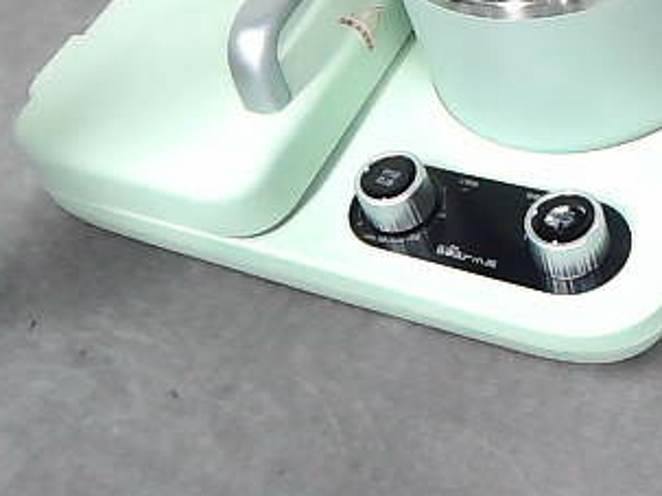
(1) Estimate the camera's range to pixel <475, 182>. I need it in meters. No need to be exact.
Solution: About 0.45 meters.
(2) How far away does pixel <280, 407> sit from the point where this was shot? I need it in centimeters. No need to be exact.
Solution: About 48 centimeters.
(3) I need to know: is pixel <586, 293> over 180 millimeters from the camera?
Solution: Yes.
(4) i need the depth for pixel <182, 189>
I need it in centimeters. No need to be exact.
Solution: About 47 centimeters.
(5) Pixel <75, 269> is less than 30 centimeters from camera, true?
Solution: No.
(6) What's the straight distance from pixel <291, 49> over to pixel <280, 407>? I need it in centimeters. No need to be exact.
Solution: About 17 centimeters.
